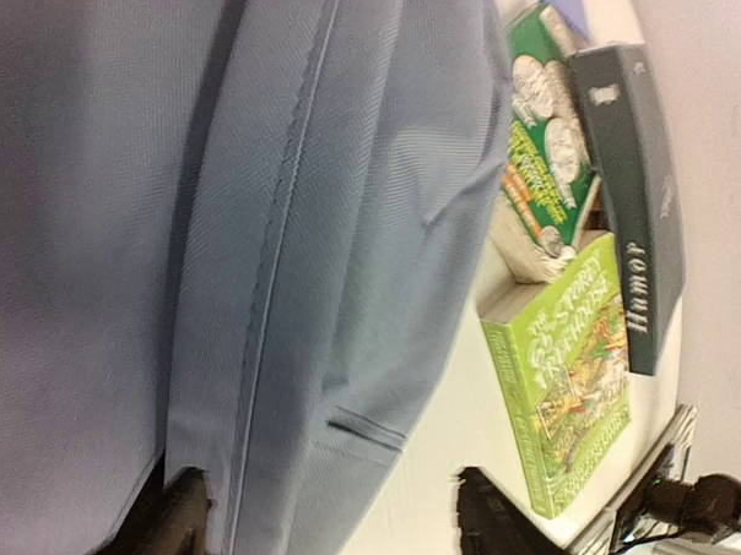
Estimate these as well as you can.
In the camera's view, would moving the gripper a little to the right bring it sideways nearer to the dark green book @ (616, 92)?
yes

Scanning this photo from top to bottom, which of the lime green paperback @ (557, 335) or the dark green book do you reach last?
the lime green paperback

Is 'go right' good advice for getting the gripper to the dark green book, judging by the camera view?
yes

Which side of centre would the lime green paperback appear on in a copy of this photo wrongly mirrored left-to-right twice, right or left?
right

